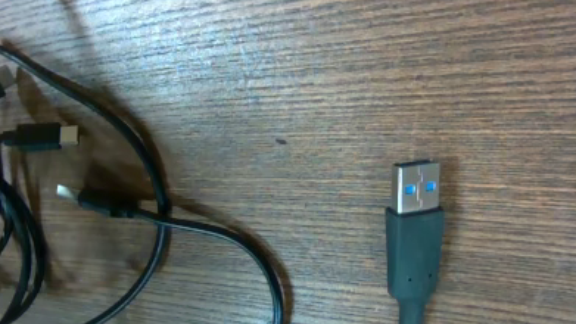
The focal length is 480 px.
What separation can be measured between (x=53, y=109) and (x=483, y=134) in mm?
155

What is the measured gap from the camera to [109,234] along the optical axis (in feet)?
0.60

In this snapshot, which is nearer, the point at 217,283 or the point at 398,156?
the point at 398,156

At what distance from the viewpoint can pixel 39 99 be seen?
0.616 feet

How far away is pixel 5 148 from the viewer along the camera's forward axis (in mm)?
201

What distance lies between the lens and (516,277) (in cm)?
12.7

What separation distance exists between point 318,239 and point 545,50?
0.08 metres

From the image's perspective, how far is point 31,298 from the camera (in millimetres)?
205

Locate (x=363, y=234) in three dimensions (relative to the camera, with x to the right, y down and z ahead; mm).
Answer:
(22, 22, 142)

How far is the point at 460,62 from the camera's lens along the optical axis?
12.5cm

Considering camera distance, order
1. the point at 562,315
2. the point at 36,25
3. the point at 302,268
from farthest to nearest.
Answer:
the point at 36,25 > the point at 302,268 > the point at 562,315

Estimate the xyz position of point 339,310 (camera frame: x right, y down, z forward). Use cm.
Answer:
(1.6, 4.7, 14.9)

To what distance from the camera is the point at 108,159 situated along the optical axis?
0.584ft

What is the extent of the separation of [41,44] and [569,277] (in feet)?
0.63

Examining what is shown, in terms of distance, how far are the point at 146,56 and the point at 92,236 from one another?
7.7 centimetres

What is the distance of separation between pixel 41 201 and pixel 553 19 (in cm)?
19.1

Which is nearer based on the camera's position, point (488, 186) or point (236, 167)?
point (488, 186)

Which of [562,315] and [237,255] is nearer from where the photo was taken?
[562,315]

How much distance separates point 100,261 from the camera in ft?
0.62

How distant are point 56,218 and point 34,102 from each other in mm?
48

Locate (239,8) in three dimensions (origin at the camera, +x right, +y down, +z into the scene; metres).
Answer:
(-0.015, -0.046, 0.147)

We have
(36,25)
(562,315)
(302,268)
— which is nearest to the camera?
(562,315)

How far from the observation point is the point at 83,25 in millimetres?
173
